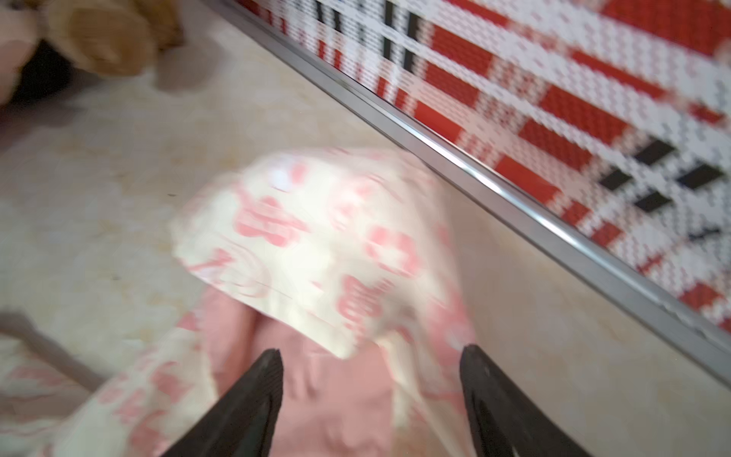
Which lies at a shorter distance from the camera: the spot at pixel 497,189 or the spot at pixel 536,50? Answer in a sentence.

The spot at pixel 536,50 is closer.

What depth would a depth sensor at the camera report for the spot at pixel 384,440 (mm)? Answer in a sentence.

I'd estimate 164 mm.

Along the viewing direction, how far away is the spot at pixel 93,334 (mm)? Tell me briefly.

187 mm, roughly.

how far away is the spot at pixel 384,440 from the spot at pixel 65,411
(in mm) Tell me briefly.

roughly 211 mm

